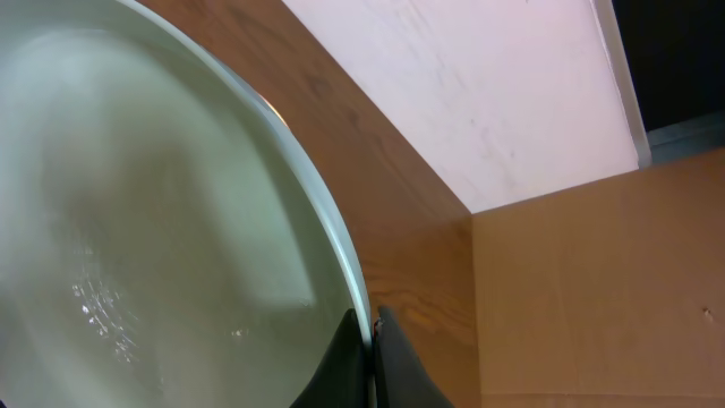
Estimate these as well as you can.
Q1. what depth is point (212, 42) at
Don't use digits.
A1. Forty-three centimetres.

Q2. Depth estimate for point (588, 117), please. Don't use digits.
A2. Sixty-six centimetres.

Q3. Does the cardboard box seen at (589, 296) lie beyond 90 centimetres of the camera? (yes/no)
A3. No.

